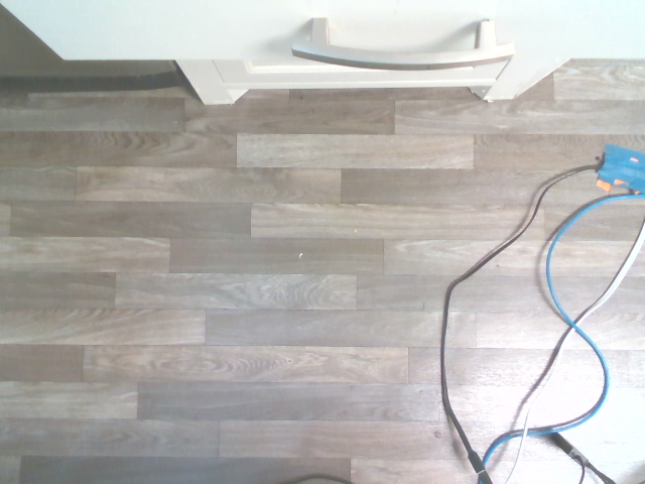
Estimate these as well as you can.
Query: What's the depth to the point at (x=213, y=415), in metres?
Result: 1.12
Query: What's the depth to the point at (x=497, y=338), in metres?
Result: 1.13
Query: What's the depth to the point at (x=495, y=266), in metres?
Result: 1.13
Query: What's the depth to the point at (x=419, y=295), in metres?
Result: 1.13
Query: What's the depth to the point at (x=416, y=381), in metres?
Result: 1.12
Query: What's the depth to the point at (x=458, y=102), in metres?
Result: 1.16
